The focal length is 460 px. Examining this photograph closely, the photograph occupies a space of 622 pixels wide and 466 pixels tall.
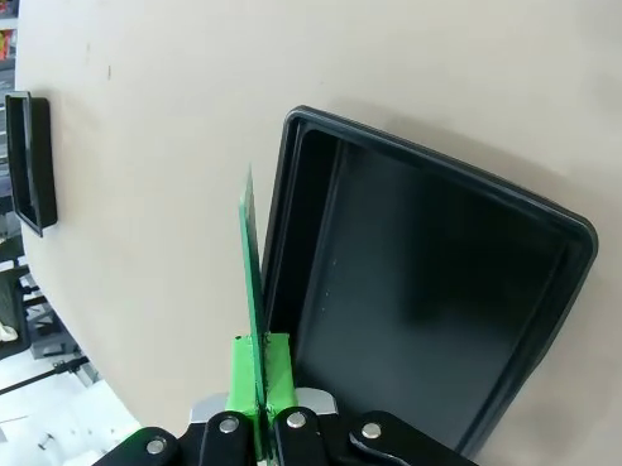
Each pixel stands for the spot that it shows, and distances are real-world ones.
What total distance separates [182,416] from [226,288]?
0.184 m

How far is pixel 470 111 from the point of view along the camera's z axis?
0.572ft

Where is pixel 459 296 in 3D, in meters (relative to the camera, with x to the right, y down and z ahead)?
(0.066, 0.027, 0.194)

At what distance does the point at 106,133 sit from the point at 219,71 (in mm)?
178

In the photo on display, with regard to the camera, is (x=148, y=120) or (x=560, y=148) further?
(x=148, y=120)

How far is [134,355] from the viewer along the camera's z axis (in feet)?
1.487

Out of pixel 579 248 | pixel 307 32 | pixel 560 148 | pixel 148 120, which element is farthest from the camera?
pixel 148 120

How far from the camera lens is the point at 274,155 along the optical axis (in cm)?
25.2

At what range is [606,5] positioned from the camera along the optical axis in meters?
0.126

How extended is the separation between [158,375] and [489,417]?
0.346 m

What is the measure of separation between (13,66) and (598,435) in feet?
9.855

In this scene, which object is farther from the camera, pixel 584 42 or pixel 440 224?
pixel 440 224

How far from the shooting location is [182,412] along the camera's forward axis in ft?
1.335

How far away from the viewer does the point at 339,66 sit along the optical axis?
211mm

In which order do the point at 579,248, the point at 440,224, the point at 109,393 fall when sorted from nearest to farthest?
the point at 579,248, the point at 440,224, the point at 109,393

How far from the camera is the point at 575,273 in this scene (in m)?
0.132

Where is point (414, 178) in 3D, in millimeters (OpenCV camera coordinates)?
(45, -24, 198)

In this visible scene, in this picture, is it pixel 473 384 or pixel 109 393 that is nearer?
pixel 473 384

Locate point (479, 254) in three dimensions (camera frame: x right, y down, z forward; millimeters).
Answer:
(71, 9, 183)

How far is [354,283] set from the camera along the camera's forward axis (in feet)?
0.762

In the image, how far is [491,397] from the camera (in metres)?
0.183

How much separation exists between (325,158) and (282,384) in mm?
122

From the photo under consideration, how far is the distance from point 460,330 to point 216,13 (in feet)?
0.746
